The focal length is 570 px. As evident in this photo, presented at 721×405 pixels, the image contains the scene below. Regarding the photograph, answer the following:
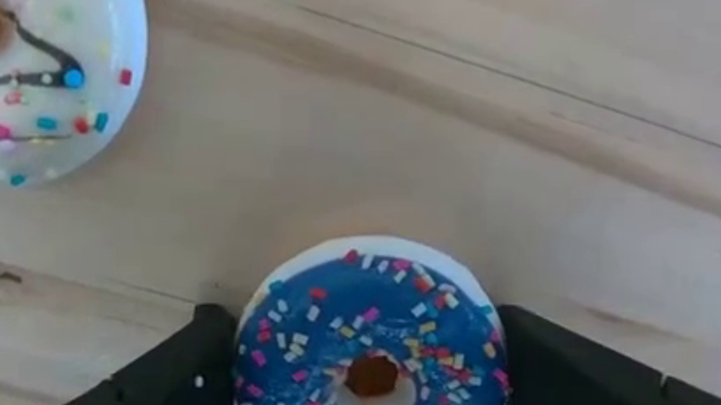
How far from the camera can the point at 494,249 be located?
0.350 ft

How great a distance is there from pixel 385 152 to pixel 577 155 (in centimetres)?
3.4

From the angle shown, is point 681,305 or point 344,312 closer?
point 344,312

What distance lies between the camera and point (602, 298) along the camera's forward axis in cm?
11.1

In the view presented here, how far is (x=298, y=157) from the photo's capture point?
0.10 metres

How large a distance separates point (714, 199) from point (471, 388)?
5.7cm

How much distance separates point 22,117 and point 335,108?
4.8 centimetres

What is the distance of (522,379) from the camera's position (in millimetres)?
94

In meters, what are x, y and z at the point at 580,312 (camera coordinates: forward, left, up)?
(0.112, -0.042, -0.021)

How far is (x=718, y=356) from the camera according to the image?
116 millimetres

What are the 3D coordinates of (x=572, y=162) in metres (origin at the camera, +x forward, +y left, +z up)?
(0.104, -0.037, 0.007)

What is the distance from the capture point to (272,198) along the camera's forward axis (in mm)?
101

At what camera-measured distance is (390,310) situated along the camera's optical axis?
0.288 feet

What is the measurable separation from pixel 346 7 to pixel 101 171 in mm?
50

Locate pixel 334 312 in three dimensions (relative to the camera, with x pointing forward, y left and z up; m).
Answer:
(0.087, 0.004, -0.017)

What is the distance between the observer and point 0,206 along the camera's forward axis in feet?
0.32

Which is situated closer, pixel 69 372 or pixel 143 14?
pixel 143 14

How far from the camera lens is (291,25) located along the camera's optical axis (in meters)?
0.09

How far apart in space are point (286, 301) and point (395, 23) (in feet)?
0.16

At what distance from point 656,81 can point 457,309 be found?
0.170 ft
